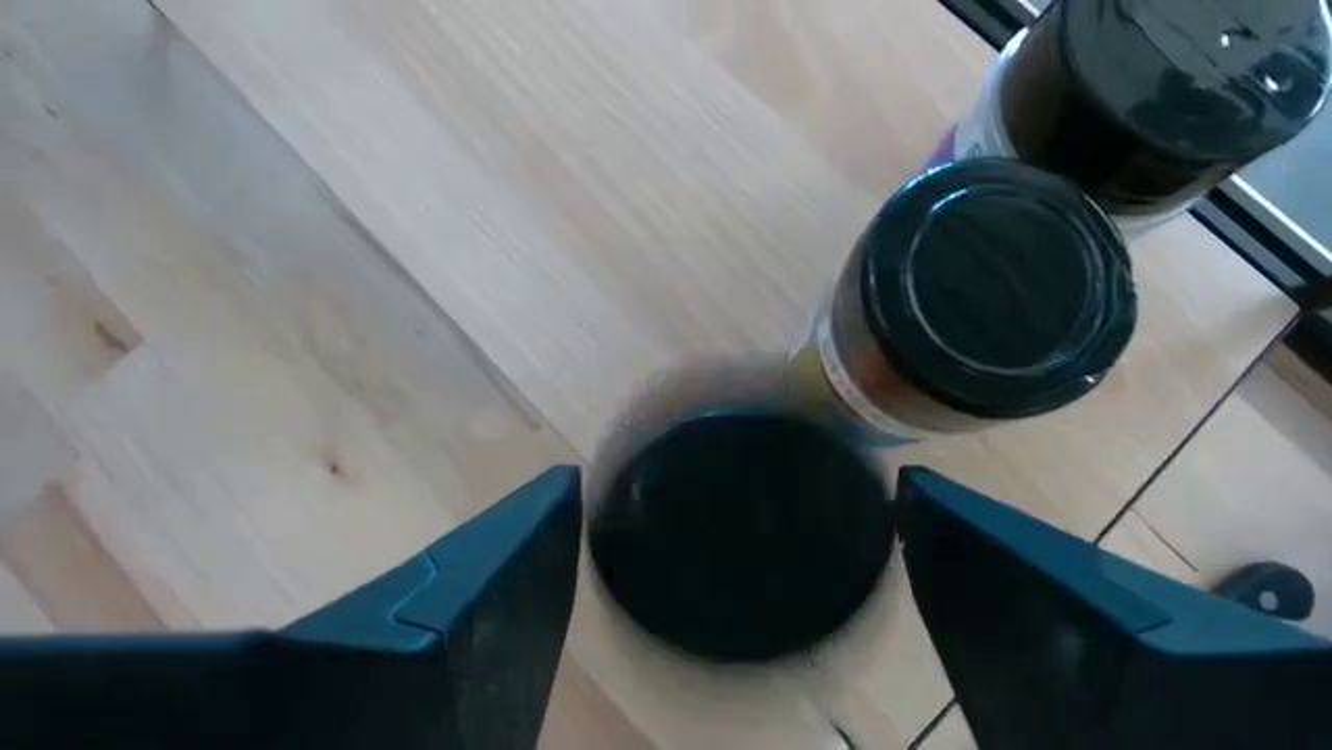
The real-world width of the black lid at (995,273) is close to 4.3 cm.
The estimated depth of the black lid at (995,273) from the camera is 10.6 cm.
